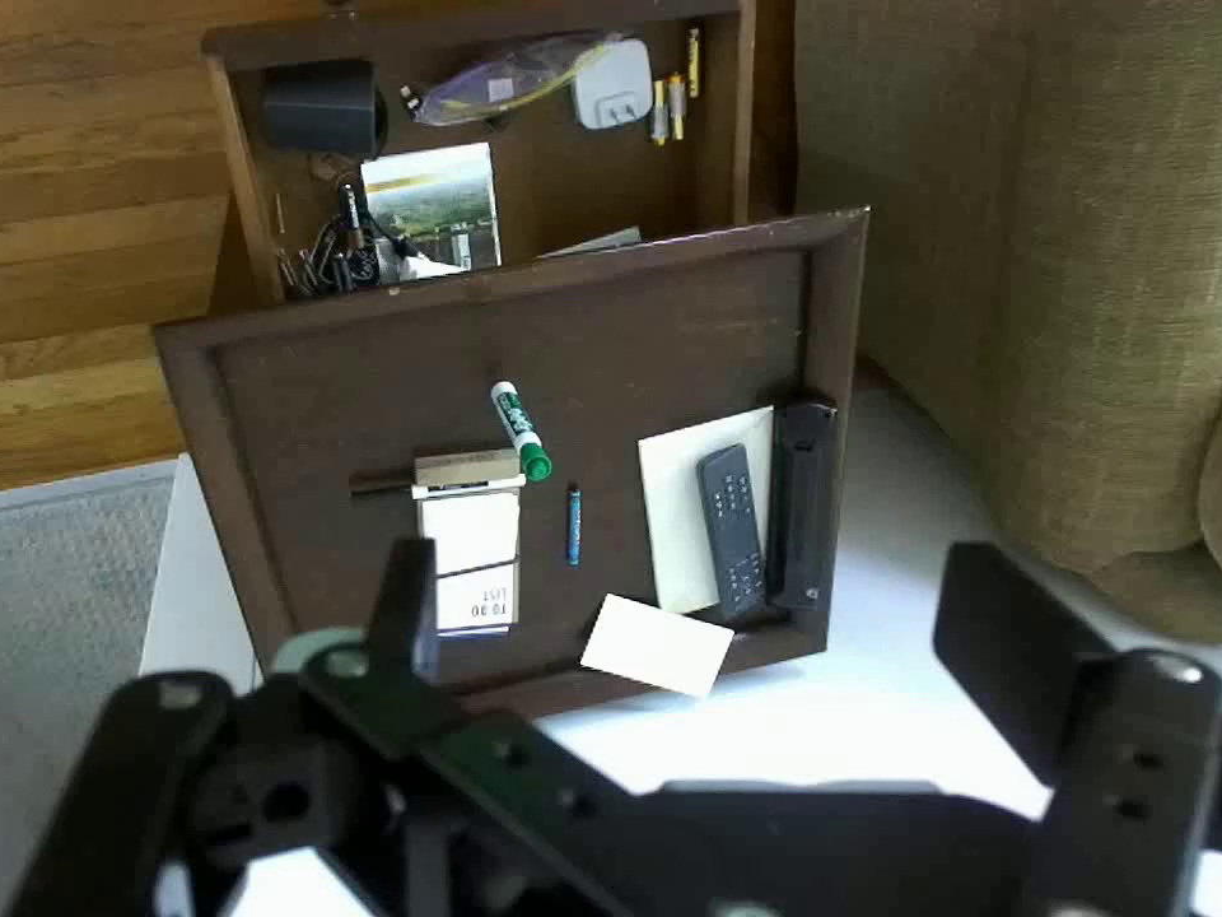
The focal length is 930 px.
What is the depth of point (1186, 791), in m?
0.09
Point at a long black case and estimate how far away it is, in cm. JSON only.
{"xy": [805, 510], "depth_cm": 77.2}
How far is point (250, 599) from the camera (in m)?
0.72
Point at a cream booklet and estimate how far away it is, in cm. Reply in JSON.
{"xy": [674, 524], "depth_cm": 79.6}
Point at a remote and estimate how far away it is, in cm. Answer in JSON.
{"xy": [731, 529], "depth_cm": 77.7}
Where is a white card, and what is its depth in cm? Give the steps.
Position in the image: (657, 646)
Edge pixels: (647, 684), (668, 612)
Apparent span = √((668 − 647)² + (684 − 612)²) = 75 px
True span ≈ 7.2 cm
Depth = focal length × true span / apparent span = 930 × 7.2 / 75 = 89.3 cm
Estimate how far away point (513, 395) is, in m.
0.69
